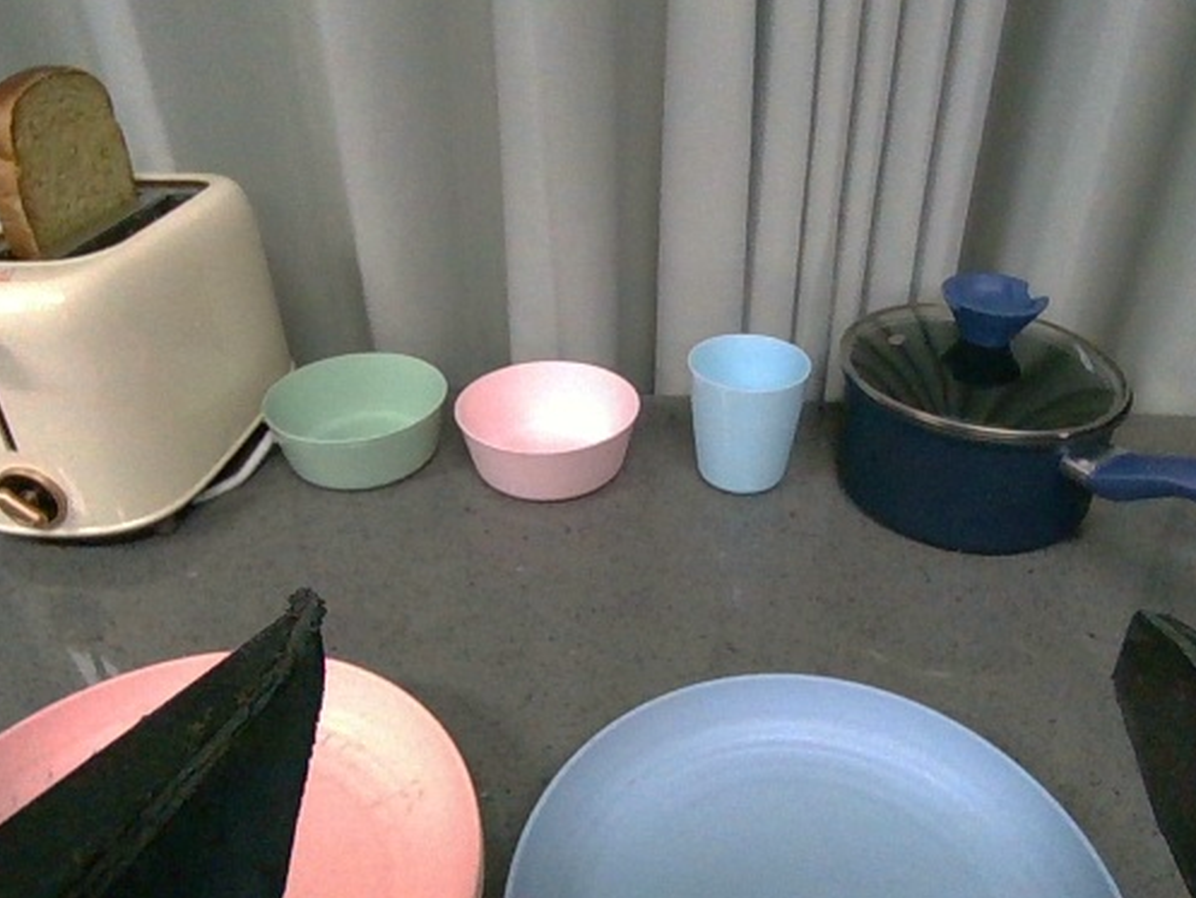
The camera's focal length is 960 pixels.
**Question:** When the green bowl at (338, 449) is moved to the saucepan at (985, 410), does it go right or left in the photo?
**Answer:** right

**Question:** relative to the light blue plate at (761, 831), is the green bowl at (338, 449) left or right in the picture?
**Answer:** left

**Question:** Which way does the green bowl at (338, 449) need to move relative to the camera to reach the light blue plate at (761, 831), farther or closer?
**Answer:** closer

